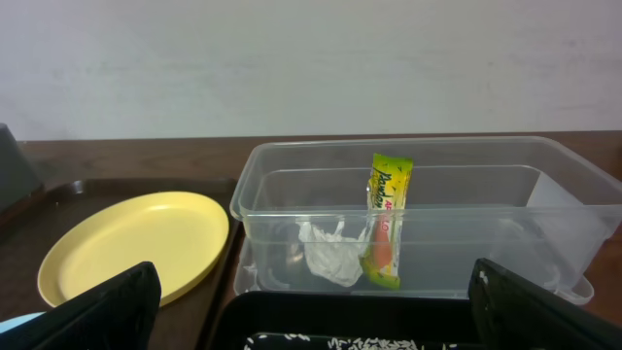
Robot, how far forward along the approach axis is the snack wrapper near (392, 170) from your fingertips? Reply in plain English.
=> Projected onto the approach axis, the distance from the fingertips to the snack wrapper near (392, 170) comes to 22.7 cm.
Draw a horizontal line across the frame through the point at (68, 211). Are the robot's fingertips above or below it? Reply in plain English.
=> The robot's fingertips appear below the point at (68, 211) in the frame.
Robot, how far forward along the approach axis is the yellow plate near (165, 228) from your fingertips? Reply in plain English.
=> Projected onto the approach axis, the distance from the fingertips to the yellow plate near (165, 228) comes to 24.5 cm.
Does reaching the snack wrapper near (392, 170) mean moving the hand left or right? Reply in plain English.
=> Compared with the jaws, the snack wrapper near (392, 170) is off to the right.
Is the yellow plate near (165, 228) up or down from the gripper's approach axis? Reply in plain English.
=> In the end effector's frame, pointing straight at the yellow plate near (165, 228) requires the gripper to move down.
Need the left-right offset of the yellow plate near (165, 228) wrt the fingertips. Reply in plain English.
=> The arm's lateral step to align the jaws with the yellow plate near (165, 228) is 17.4 cm to the left.
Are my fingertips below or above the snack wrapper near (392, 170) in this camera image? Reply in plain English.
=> In the camera image, the fingertips are below the snack wrapper near (392, 170).
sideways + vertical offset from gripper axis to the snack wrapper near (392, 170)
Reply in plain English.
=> Aligning the claw with the snack wrapper near (392, 170) in the end effector's frame takes 8.5 cm to the right and 6.2 cm down.
